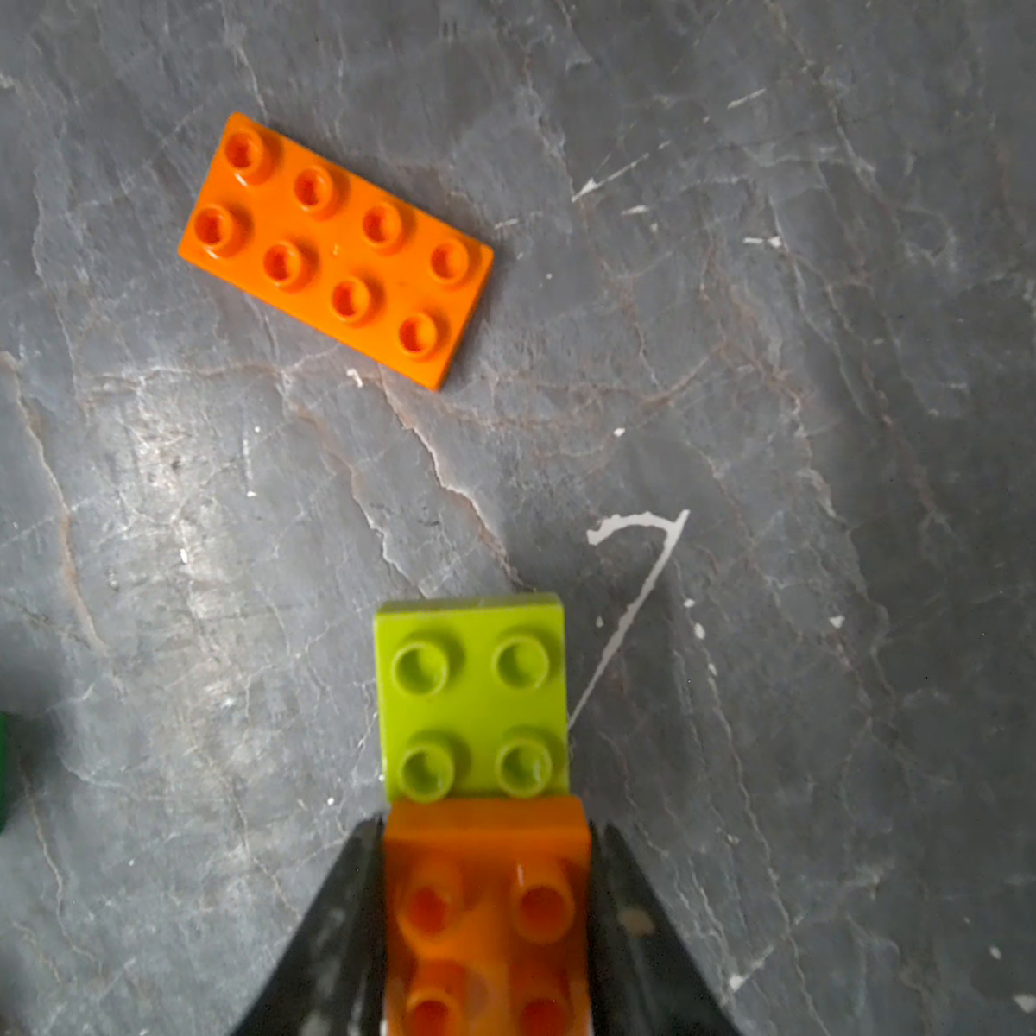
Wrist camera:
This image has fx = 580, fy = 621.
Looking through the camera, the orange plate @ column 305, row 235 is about 12.6 centimeters away.
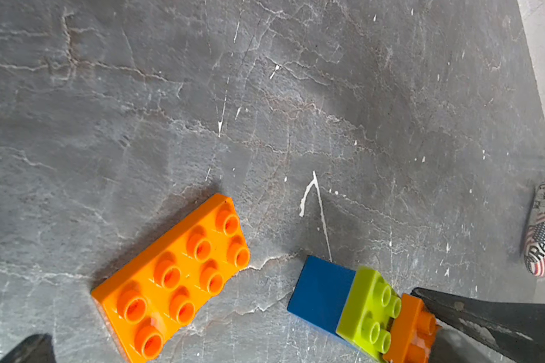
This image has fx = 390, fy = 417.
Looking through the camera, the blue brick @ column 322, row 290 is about 21.0 centimeters away.
